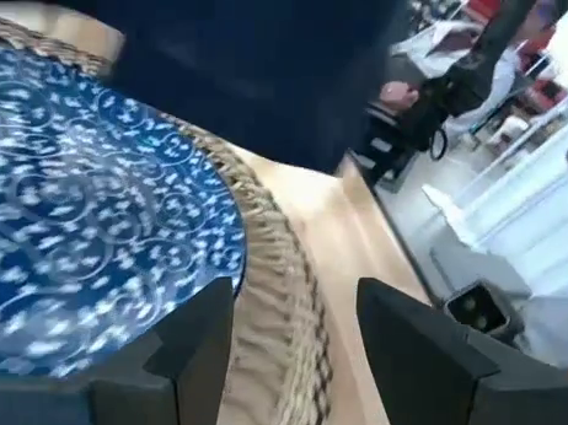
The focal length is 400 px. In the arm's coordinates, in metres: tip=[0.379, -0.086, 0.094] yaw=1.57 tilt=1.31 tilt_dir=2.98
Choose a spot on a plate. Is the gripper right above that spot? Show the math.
Plate: at (22, 247)
Where the gripper would land: (167, 421)
Offset right in the image: about -0.078 m
Offset up in the image: about 0.053 m
Image right, in the arm's axes = (cos(yaw), sin(yaw)) = (cos(1.57), sin(1.57)) = (0.001, 1.000)
Image up, in the arm's axes = (-sin(yaw), cos(yaw)) = (-1.000, 0.001)
Move = offset right * image right + offset up * image up = -0.078 * (0.001, 1.000) + 0.053 * (-1.000, 0.001) = (-0.053, -0.078) m
Goal = tip + move = (0.379, -0.086) + (-0.053, -0.078) = (0.326, -0.164) m
Distance to move = sqrt((-0.053)^2 + (-0.078)^2) = 0.094 m
Lined up (within 0.02 m)? 0.094 >= 0.02, so no
